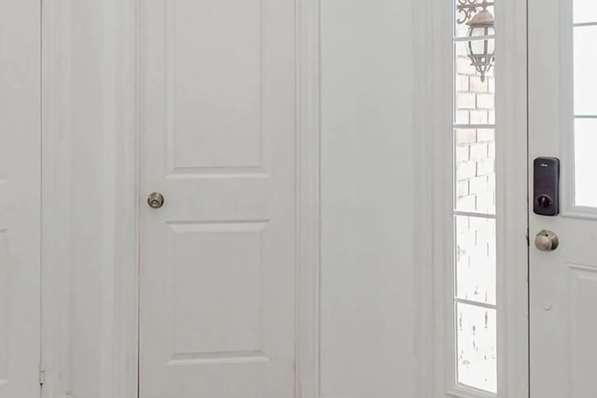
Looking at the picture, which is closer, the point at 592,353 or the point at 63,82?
the point at 592,353

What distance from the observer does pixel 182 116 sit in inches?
99.5

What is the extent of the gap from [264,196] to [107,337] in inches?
31.8

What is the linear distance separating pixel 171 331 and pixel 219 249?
14.9 inches

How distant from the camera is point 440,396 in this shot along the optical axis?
8.01 feet

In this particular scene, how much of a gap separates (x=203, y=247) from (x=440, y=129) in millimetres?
1038

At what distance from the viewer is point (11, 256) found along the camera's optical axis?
8.02 ft

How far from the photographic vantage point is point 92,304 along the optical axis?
2553 mm

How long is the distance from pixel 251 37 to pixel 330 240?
2.85 feet

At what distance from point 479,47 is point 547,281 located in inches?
31.7

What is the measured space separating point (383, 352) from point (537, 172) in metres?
0.92

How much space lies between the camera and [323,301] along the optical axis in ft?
8.61

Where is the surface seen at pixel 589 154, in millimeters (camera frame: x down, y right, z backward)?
(-145, 900, -2037)

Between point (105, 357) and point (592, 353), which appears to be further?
point (105, 357)

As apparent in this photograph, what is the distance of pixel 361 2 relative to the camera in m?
2.43

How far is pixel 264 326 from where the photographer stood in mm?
2682

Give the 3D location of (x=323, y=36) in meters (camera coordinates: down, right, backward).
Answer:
(-0.64, 0.10, -2.49)

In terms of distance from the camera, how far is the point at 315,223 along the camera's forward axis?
2.58m

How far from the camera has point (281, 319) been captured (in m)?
2.68

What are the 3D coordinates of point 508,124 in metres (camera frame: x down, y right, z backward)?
(-0.26, 0.70, -2.16)
